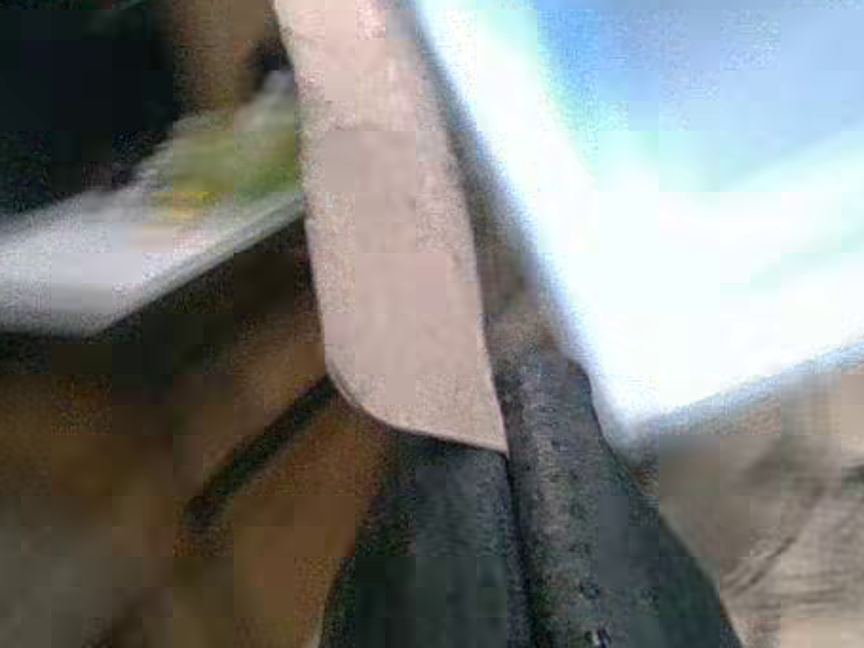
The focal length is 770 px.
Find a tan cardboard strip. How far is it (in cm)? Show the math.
Position in the image: (378, 230)
Opposite edges: (305, 199), (455, 175)
Size in the image = sqrt((455 - 305)**2 + (199 - 175)**2) = 152 px
Physical size ~ 2.0 cm
Depth = focal length * physical size / size in the image = 770 * 2.0 / 152 = 10.1 cm
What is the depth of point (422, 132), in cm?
10.5
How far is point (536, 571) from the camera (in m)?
0.065
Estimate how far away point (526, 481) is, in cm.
7.2
